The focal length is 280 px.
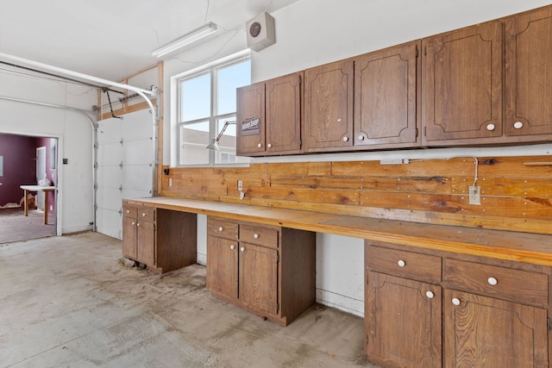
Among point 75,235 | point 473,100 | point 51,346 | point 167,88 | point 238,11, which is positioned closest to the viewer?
point 473,100

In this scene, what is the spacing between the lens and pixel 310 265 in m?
2.61

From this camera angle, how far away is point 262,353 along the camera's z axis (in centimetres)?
195

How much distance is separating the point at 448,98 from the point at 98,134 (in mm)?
6076

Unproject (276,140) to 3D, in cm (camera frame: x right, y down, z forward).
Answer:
(0, -40, 254)

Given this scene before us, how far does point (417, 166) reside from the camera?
6.91ft

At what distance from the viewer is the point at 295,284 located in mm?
2408

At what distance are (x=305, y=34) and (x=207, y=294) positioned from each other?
9.05ft

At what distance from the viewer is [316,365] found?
1.84 metres

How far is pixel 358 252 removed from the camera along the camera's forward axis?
2451 mm

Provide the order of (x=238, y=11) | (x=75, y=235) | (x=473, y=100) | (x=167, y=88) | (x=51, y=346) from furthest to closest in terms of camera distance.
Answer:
1. (x=75, y=235)
2. (x=167, y=88)
3. (x=238, y=11)
4. (x=51, y=346)
5. (x=473, y=100)

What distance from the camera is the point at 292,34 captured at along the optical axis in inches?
110

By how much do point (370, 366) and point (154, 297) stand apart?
204 centimetres

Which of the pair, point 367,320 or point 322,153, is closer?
point 367,320

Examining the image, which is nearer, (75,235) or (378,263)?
(378,263)

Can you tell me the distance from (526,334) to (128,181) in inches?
205

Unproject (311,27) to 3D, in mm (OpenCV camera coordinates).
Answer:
(341, -1497, 2652)

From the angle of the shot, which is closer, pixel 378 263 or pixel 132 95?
pixel 378 263

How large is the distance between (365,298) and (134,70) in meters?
4.94

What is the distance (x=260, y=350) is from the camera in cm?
198

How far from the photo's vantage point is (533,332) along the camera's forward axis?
1305 mm

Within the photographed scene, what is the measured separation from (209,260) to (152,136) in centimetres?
252

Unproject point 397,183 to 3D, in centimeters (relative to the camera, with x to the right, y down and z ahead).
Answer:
(95, -1, 219)
